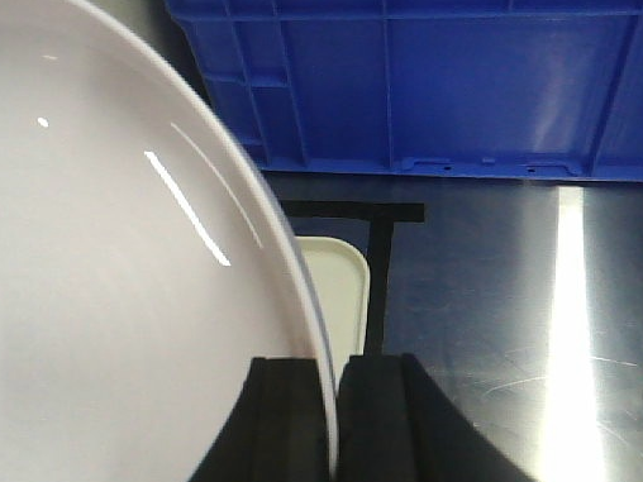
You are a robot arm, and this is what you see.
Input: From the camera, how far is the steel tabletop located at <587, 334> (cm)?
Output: 36.8
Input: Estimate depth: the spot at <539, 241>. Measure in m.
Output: 0.411
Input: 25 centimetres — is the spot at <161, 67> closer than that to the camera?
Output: yes
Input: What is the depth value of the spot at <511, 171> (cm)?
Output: 44.2
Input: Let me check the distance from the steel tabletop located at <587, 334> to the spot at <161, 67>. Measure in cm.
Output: 31.7
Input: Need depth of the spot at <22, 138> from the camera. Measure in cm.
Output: 16.2
